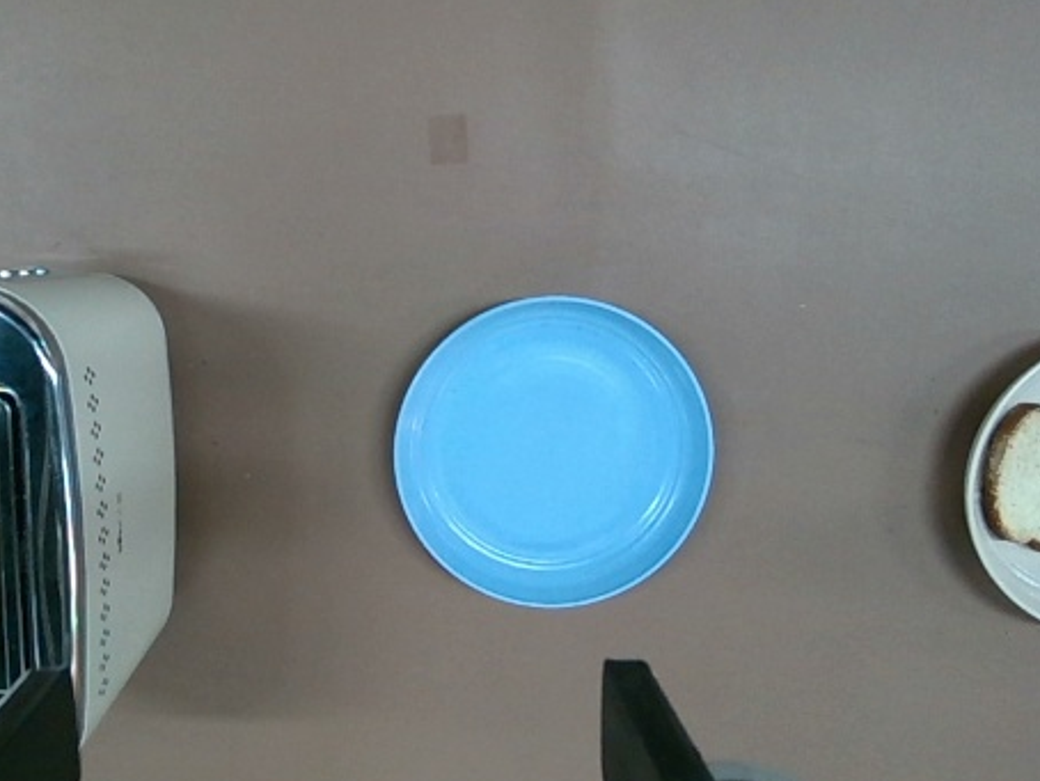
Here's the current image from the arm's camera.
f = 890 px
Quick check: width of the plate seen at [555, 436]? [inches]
7.8 inches.

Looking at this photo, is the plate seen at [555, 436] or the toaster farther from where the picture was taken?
The plate.

